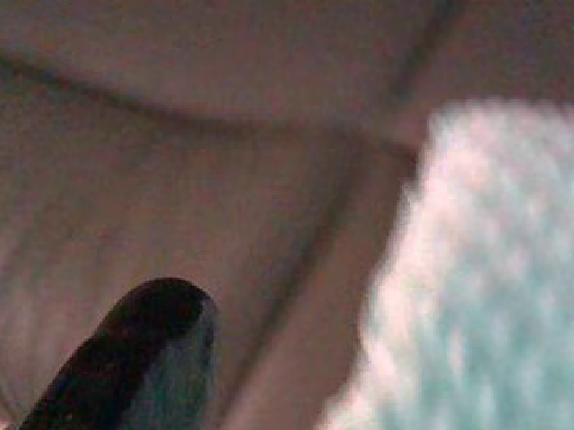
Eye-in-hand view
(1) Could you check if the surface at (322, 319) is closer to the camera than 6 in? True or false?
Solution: False
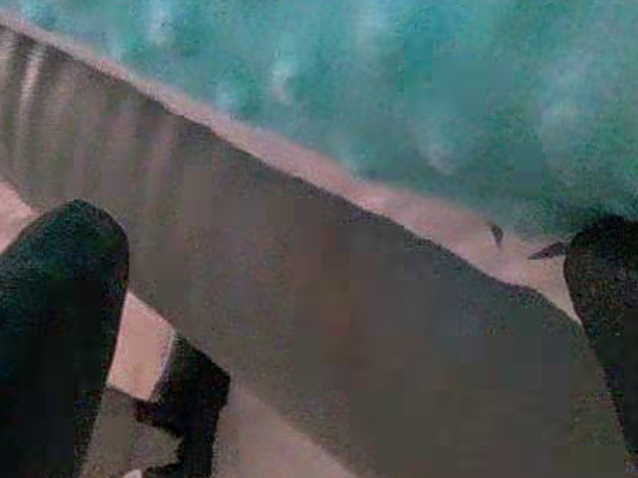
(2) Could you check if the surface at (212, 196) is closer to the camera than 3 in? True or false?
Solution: False
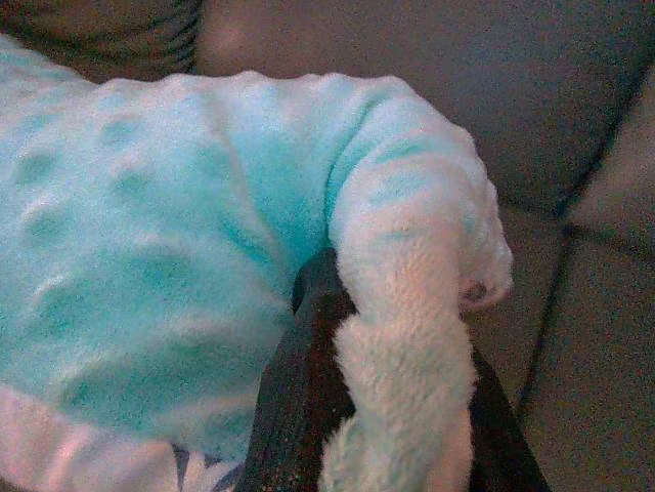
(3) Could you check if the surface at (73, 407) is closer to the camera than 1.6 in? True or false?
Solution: False
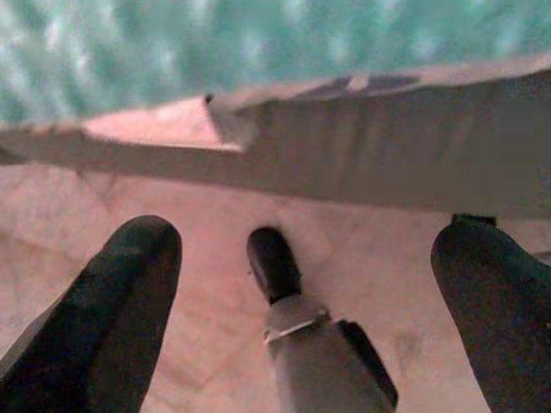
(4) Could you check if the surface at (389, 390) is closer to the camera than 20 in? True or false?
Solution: True
